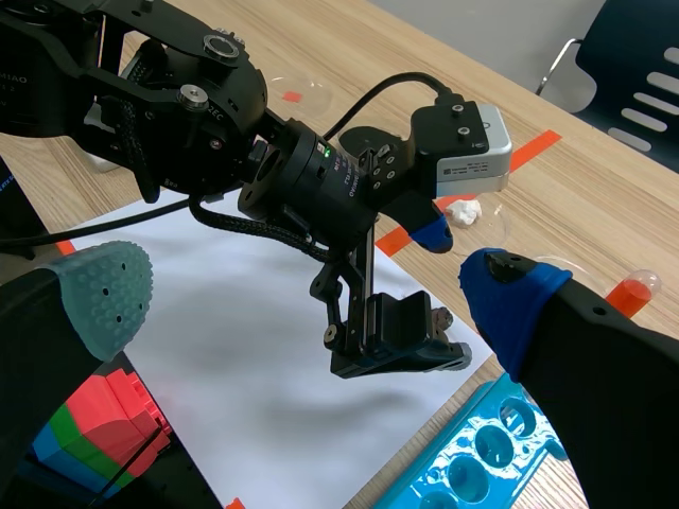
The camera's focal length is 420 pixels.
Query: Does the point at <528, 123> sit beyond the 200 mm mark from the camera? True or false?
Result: true
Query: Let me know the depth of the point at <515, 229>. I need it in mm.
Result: Somewhere near 412 mm.
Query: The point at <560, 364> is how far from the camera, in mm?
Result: Looks like 86 mm.
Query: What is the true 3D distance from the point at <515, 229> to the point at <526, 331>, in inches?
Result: roughly 13.5 in
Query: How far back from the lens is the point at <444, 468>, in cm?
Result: About 25.3 cm.
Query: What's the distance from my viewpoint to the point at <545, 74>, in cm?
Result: It's about 109.5 cm away.
